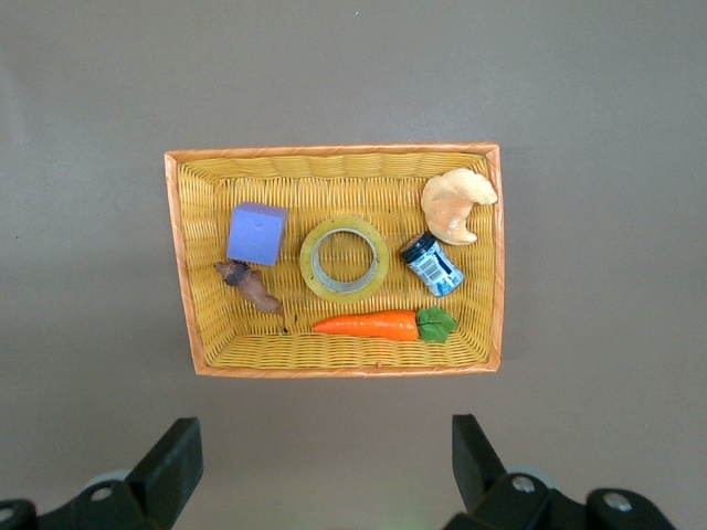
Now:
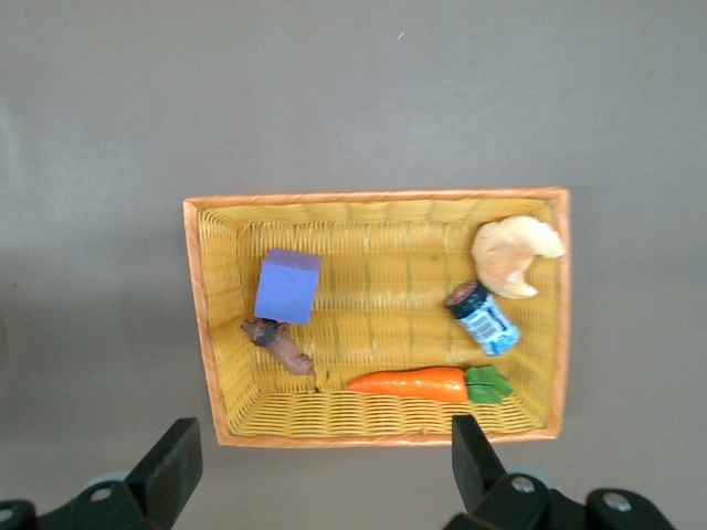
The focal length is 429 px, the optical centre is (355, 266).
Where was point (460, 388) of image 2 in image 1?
[411, 327]
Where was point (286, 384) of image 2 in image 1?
[259, 327]
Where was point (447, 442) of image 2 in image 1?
[399, 375]
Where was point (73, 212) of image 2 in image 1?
[69, 170]
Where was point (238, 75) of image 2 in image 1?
[214, 48]
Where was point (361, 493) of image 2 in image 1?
[327, 428]
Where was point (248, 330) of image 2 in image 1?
[220, 270]
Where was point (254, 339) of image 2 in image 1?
[225, 277]
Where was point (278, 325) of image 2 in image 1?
[248, 267]
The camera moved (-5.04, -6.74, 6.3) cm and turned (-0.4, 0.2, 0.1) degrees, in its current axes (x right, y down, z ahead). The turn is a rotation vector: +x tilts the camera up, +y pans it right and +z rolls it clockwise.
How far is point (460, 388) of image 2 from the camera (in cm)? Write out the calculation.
Match in image 1: (411, 327)
Lens distortion: small
Corrected for the turn = (411, 327) rotated by (0.4, -0.2, -0.1) degrees = (410, 324)
Disparity in y = 324 - 388 = -64 px
Pixels from centre = 324 - 266 = 58 px
Depth = (focal length × move down - pixels from centre × move ahead) / disparity = (429 × (-6.74) - 58 × 6.3) / (-64) = (-2891.46 - 365.4) / (-64) = -3256.86 / (-64) = 50.9 cm
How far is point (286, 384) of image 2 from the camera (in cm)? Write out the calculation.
Match in image 1: (259, 327)
Lens distortion: small
Corrected for the turn = (259, 327) rotated by (0.4, -0.2, -0.1) degrees = (258, 324)
Disparity in y = 324 - 384 = -60 px
Pixels from centre = 324 - 266 = 58 px
Depth = (focal length × move down - pixels from centre × move ahead) / disparity = (429 × (-6.74) - 58 × 6.3) / (-60) = (-2891.46 - 365.4) / (-60) = -3256.86 / (-60) = 54.3 cm
